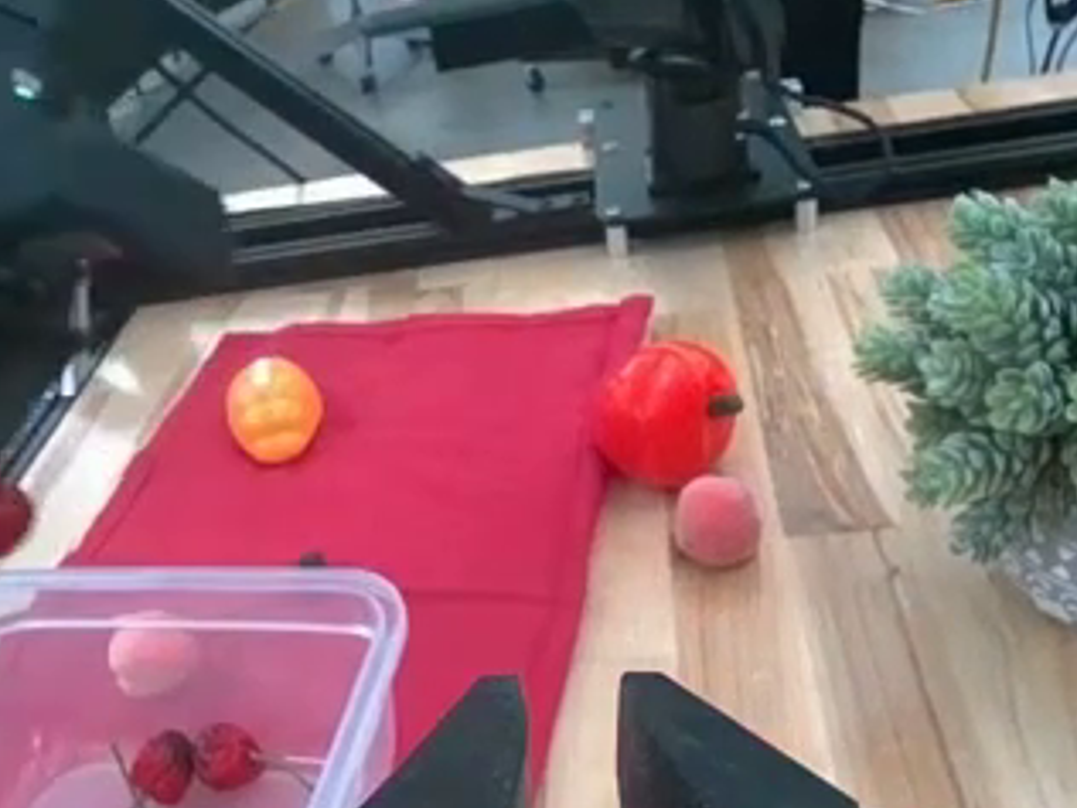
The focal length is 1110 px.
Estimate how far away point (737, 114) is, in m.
0.617
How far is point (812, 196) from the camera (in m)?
0.628
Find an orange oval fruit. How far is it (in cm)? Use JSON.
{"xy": [274, 410], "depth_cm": 51.5}
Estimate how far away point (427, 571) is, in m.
0.439
